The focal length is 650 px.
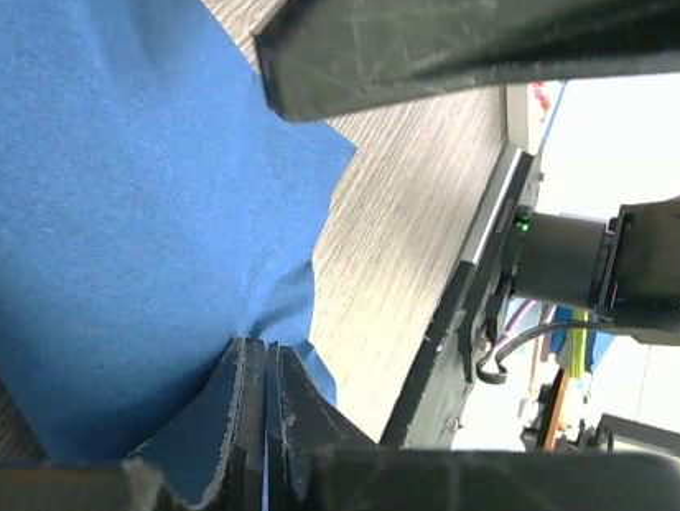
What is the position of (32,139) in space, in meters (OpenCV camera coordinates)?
(-0.040, -0.015, 0.081)

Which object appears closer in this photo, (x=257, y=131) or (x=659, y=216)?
(x=257, y=131)

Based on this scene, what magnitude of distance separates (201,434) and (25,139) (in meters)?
0.046

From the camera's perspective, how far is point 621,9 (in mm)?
89

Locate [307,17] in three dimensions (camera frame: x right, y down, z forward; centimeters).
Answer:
(-0.4, -2.8, 7.8)

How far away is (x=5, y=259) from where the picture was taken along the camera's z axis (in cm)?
8.2

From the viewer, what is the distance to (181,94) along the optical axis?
0.372 feet

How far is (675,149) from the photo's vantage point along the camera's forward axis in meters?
0.720

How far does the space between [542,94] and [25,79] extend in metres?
0.429

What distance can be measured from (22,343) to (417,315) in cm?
24.3

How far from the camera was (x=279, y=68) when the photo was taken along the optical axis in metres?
0.082

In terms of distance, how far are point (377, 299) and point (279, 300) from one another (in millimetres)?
101

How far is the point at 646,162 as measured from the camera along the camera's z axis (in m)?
0.740

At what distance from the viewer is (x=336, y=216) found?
20.4 centimetres

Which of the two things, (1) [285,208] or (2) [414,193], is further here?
(2) [414,193]

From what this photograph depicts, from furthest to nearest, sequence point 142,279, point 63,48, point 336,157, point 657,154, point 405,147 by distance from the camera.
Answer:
point 657,154 → point 405,147 → point 336,157 → point 142,279 → point 63,48

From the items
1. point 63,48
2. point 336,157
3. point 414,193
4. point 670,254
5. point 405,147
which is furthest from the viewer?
point 670,254

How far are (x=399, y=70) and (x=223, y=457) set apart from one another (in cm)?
5.4

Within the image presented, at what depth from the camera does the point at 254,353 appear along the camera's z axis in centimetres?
13.1

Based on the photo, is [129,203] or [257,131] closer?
[129,203]

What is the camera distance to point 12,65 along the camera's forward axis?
0.252ft

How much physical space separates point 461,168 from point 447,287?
76 mm

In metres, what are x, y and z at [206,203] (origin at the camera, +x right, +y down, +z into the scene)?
(-0.026, -0.010, 0.123)
